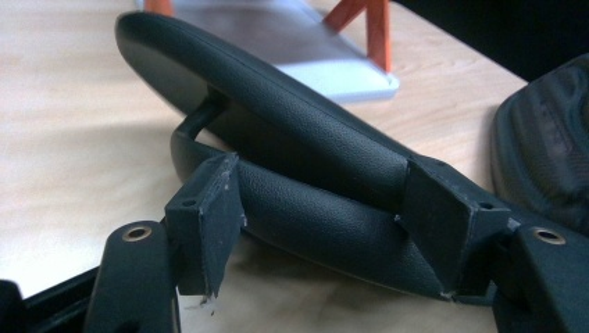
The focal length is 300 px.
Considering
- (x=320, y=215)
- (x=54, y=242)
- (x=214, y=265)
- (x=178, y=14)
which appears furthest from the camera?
(x=178, y=14)

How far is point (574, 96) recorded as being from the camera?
0.870 ft

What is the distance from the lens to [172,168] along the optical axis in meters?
0.202

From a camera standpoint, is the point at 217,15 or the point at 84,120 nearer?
the point at 84,120

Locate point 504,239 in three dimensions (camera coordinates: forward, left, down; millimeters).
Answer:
(69, -48, 17)

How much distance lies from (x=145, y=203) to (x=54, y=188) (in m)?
0.052

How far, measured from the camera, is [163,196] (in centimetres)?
18.6

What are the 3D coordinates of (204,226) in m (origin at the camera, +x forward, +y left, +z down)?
(0.070, 0.021, 0.014)

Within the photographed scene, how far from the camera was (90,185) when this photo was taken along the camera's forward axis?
18.1 centimetres

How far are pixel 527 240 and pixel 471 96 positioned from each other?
15.84 inches

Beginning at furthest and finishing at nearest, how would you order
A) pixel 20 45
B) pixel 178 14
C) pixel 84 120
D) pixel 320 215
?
pixel 178 14, pixel 20 45, pixel 84 120, pixel 320 215

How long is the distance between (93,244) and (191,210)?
124 millimetres

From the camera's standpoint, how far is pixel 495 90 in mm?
433

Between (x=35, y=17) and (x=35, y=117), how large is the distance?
0.165 metres

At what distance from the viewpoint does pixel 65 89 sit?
0.769ft

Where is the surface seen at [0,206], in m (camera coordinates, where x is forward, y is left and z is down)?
(0.161, 0.158, 0.021)

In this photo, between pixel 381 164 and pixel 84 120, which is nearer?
pixel 381 164

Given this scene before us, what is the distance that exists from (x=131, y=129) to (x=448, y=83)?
39.2cm

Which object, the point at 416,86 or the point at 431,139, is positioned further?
the point at 416,86

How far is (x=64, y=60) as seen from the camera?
26.0cm

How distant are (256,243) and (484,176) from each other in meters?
0.223

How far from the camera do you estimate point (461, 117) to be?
35.1 centimetres

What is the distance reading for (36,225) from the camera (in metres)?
0.157
